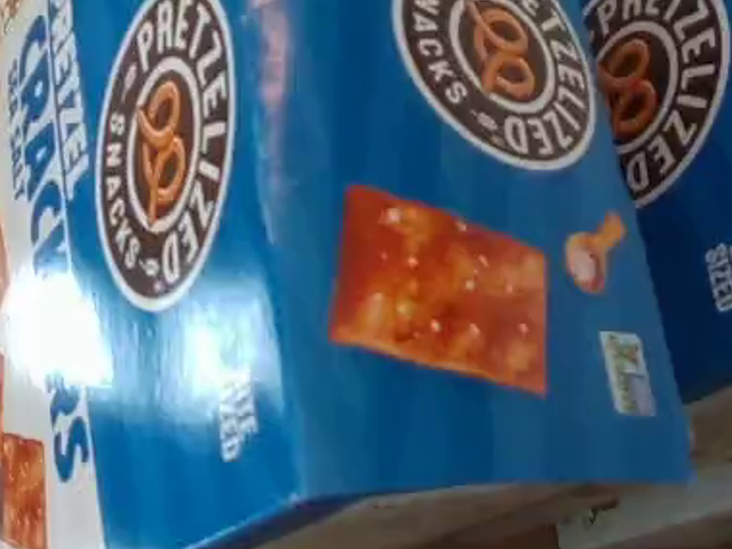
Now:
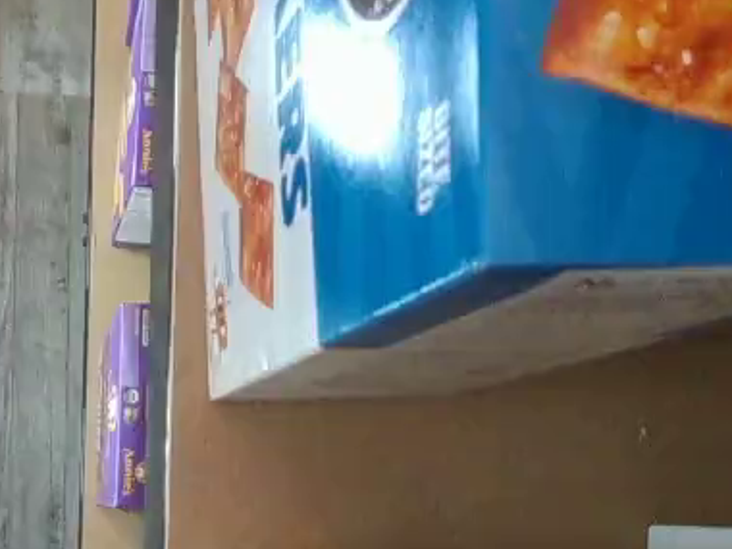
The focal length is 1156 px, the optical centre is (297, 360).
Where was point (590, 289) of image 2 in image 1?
[373, 513]
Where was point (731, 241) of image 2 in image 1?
[487, 464]
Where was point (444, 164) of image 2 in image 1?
[248, 417]
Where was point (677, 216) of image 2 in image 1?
[445, 447]
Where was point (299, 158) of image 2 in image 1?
[76, 417]
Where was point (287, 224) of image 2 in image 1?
[64, 478]
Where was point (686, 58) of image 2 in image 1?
[435, 326]
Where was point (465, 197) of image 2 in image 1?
[274, 442]
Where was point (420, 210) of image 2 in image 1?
[226, 457]
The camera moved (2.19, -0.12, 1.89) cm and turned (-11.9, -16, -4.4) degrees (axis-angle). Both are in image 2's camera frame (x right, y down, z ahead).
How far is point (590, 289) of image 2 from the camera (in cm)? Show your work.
Same point in image 1: (373, 513)
Lens distortion: small
Corrected for the turn = (373, 513) rotated by (11.9, 16, 4.4) degrees = (708, 291)
Shift in x = 708 − 590 = 118 px
Pixels from centre = 708 − 297 = 411 px
Depth = (focal length × move right − pixels from centre × move ahead) ÷ shift = (1156 × 2.19 − 411 × 1.89) ÷ 118 = (2531.64 − 776.79) ÷ 118 = 1754.85 ÷ 118 = 14.9 cm
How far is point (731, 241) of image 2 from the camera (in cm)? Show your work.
Same point in image 1: (487, 464)
Lens distortion: small
Corrected for the turn = (487, 464) rotated by (11.9, 16, 4.4) degrees = (846, 249)
Shift in x = 846 − 731 = 115 px
Pixels from centre = 846 − 297 = 549 px
Depth = (focal length × move right − pixels from centre × move ahead) ÷ shift = (1156 × 2.19 − 549 × 1.89) ÷ 115 = (2531.64 − 1037.61) ÷ 115 = 1494.03 ÷ 115 = 13.0 cm
